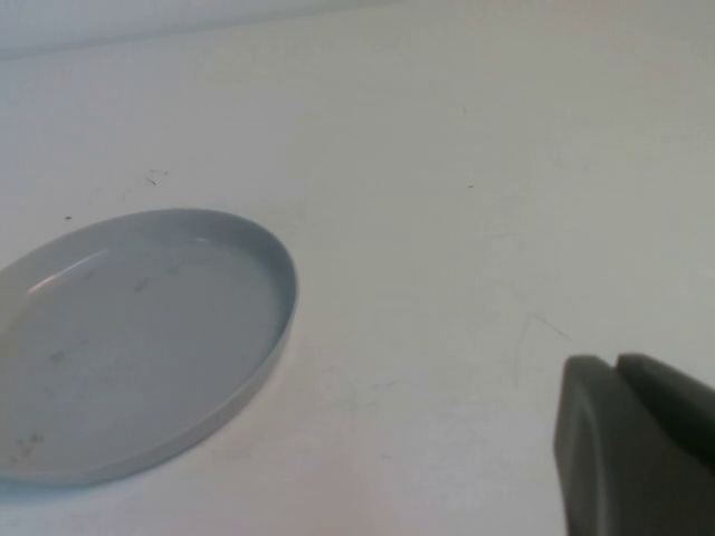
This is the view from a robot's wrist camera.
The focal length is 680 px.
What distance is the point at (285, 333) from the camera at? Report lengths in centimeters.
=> 33.4
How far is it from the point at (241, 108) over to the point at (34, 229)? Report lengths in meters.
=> 0.205
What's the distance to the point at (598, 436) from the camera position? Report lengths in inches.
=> 3.7
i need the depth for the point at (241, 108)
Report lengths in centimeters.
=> 58.7
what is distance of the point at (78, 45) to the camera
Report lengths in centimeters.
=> 76.9
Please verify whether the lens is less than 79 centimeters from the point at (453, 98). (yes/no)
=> yes
